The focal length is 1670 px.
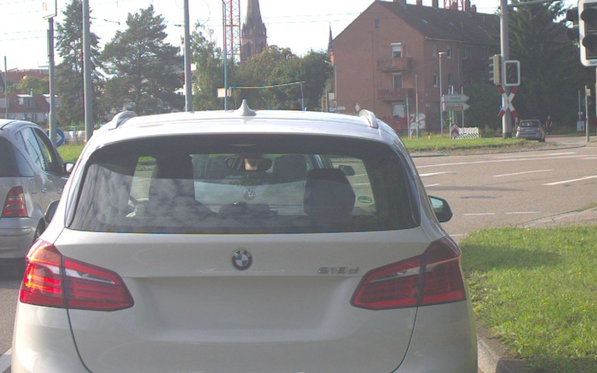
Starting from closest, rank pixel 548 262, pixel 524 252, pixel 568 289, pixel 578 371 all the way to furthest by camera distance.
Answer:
pixel 578 371, pixel 568 289, pixel 548 262, pixel 524 252

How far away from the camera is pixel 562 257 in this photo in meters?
15.9

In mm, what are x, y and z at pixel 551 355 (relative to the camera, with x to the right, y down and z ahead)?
(1444, 959, 9575)

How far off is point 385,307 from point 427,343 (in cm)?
19

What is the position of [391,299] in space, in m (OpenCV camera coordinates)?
(0.33, 0.40, 5.92)

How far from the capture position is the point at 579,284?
43.5 feet

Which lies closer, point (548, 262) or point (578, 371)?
point (578, 371)

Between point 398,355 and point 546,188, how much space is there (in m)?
27.9

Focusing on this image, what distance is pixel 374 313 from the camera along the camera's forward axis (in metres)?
5.90

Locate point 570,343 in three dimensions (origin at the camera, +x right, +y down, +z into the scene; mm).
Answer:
(1650, 947, 10177)

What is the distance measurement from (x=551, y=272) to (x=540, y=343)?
15.0 ft

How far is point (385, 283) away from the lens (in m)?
5.91

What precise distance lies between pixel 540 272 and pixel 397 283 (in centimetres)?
874

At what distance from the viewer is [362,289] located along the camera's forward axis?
589 cm

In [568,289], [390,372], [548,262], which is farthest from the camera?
[548,262]

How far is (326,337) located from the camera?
5889 millimetres

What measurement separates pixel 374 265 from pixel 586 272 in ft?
27.9

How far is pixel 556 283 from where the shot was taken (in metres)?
13.3

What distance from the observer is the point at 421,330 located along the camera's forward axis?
592cm

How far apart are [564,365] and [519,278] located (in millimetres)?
4634

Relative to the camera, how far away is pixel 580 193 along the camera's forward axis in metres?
31.5

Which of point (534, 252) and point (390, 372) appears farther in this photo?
point (534, 252)
